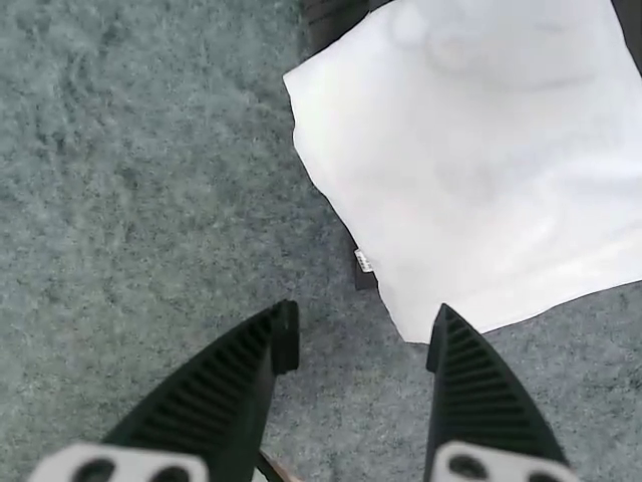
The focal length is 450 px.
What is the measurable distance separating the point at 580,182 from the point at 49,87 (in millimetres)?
263

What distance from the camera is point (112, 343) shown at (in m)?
0.260

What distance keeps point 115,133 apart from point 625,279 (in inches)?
10.51

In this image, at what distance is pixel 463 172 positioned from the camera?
0.213 meters

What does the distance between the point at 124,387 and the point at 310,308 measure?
0.118 meters

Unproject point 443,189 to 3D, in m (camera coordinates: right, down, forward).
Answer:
(0.060, -0.022, 0.214)

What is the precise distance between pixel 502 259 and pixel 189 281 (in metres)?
0.165

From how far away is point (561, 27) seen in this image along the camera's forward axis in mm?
201

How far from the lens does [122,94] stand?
0.228 metres

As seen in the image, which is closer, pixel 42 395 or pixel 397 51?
pixel 397 51

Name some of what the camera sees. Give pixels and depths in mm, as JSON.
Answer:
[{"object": "white folded shirt", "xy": [482, 162], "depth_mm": 213}]

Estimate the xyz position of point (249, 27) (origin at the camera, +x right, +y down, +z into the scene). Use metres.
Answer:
(-0.033, -0.103, 0.224)

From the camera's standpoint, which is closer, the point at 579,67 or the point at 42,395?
the point at 579,67

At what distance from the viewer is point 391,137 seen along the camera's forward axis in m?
0.207

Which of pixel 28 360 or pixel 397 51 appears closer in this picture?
pixel 397 51

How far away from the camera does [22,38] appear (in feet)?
0.720

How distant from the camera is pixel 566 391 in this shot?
0.922ft

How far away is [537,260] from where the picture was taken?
8.84 inches
